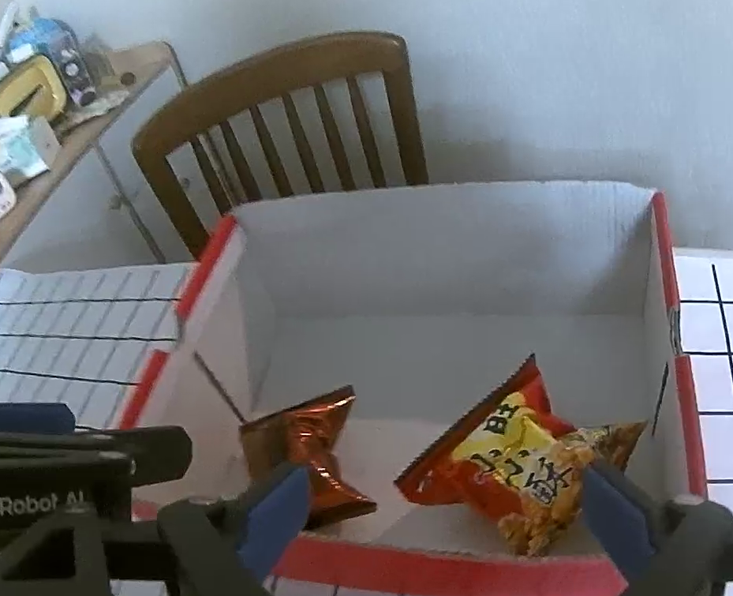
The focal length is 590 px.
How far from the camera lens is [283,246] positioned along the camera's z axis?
1.333ft

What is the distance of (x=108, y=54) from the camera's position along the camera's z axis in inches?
42.29

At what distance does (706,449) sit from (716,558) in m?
0.279

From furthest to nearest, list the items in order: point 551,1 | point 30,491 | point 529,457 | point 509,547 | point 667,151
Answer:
point 667,151
point 551,1
point 509,547
point 529,457
point 30,491

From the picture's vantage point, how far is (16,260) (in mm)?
708

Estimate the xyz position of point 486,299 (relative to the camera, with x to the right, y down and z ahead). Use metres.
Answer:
(0.082, 0.001, 0.400)

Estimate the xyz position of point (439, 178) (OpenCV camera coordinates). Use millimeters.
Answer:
(147, -247, 1190)

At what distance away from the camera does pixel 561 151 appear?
3.553 ft

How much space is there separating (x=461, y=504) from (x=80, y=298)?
18.09 inches

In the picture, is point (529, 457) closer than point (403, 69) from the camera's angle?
Yes

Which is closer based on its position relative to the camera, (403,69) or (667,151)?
(403,69)

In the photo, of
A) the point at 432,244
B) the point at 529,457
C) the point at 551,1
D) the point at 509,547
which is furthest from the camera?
the point at 551,1

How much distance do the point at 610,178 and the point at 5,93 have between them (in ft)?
3.814

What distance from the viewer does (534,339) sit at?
0.385m

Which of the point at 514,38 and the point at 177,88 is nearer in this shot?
the point at 514,38

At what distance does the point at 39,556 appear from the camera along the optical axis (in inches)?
2.93

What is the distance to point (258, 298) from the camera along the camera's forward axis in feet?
1.401

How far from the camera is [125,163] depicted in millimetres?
939

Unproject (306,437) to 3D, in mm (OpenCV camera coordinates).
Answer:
(-35, 77, 322)

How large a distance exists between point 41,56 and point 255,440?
0.950 meters

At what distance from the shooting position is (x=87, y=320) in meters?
0.547

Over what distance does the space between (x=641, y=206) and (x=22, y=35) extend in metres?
1.151

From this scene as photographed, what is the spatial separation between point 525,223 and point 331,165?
71.1 centimetres
